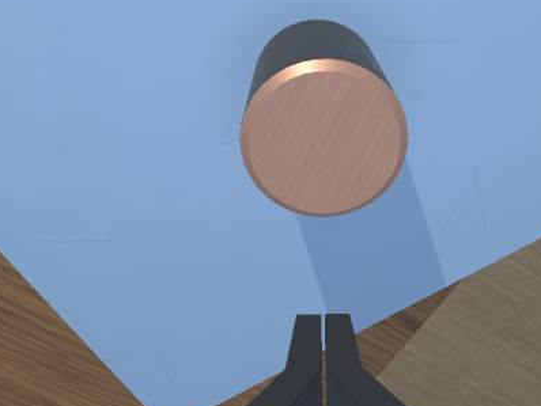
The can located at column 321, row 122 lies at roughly 26.0 cm from the camera.
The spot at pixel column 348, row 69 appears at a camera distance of 25.0 cm.
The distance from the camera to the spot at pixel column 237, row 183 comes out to 39.4 cm.
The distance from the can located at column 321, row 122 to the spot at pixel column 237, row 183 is 14.3 cm.
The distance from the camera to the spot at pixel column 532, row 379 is 151.5 cm.
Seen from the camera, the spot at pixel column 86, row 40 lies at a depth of 35.8 cm.
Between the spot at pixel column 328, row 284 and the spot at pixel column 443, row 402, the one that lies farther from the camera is the spot at pixel column 443, row 402.
